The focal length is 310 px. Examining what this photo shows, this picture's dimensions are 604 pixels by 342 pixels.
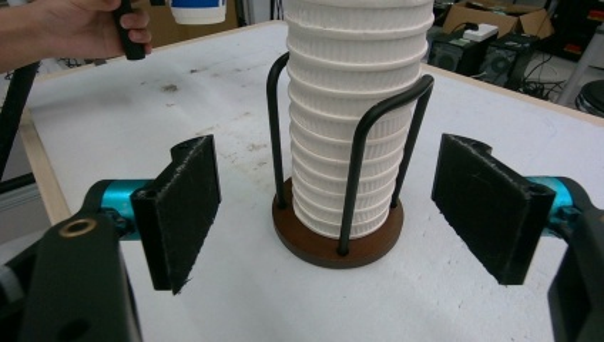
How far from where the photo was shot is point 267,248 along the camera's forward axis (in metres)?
0.236

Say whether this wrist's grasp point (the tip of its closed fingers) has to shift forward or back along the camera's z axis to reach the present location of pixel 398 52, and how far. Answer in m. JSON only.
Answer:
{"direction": "forward", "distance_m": 0.034}

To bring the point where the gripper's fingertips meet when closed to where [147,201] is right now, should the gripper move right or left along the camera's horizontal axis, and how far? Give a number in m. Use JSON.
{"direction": "left", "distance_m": 0.044}

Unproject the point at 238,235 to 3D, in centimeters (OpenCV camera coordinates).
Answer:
(-5.0, 5.2, 24.5)

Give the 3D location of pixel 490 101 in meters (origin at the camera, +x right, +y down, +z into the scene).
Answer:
(0.254, -0.092, 0.414)

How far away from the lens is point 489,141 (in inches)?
13.48

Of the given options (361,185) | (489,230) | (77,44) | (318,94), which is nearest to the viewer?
(489,230)

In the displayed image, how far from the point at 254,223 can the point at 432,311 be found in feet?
0.472

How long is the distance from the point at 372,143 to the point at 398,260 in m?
0.102

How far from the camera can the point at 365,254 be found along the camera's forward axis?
0.718ft

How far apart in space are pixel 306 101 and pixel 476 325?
17.2 cm

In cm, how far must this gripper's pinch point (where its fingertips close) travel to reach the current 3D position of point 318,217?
11.1

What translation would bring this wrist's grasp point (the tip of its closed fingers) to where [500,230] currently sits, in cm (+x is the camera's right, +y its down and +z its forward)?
(4.2, 0.9, -3.3)

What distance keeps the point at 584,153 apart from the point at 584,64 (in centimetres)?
153.4

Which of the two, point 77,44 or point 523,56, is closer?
point 77,44

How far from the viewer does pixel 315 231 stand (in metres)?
0.231

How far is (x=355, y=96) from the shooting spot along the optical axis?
15.6cm

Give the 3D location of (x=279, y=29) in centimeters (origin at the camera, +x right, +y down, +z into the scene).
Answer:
(-4.9, -31.4, 68.8)

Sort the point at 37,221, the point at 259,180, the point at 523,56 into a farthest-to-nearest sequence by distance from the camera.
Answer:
the point at 523,56, the point at 37,221, the point at 259,180

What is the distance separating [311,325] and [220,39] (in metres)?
0.602

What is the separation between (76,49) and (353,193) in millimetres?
383

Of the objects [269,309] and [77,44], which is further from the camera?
[77,44]

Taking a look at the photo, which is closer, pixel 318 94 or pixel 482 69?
pixel 318 94

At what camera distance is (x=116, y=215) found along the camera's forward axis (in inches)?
3.05

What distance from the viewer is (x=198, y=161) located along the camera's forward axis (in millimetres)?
95

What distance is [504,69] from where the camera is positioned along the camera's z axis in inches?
61.06

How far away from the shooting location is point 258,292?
20.8 centimetres
